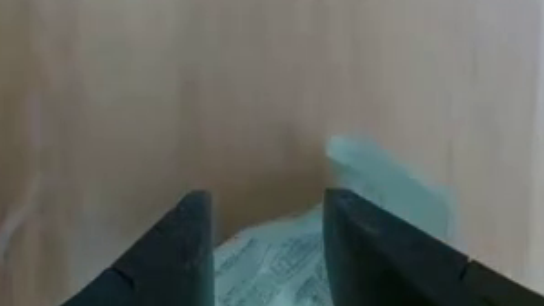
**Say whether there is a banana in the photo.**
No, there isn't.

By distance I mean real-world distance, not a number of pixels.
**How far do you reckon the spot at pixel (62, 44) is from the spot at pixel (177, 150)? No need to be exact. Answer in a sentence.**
The estimated distance from the spot at pixel (177, 150) to the spot at pixel (62, 44) is 3 centimetres.

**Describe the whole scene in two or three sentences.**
Two black gripper fingers reach in from the bottom of a blurry close-up view. Between and behind them is a crinkled, pale blue-green item that looks like a packet or wrapper with printing on it. The background is a light brown surface that looks like wood.

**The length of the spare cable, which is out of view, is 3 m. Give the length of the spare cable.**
The spare cable is 3 m long.

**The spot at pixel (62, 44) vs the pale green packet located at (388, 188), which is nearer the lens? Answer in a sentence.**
Of the spot at pixel (62, 44) and the pale green packet located at (388, 188), nearest the camera position is the spot at pixel (62, 44).

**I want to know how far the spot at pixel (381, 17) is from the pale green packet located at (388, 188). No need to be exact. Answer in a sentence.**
The direct distance between the spot at pixel (381, 17) and the pale green packet located at (388, 188) works out to 4 centimetres.

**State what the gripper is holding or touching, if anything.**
The gripper seems to have a pale blue-green, crinkled packet or wrapper between its fingers, though the blur makes contact hard to confirm.

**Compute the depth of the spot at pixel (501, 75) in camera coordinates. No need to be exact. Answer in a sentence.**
The camera is separated from the spot at pixel (501, 75) by 14 centimetres.

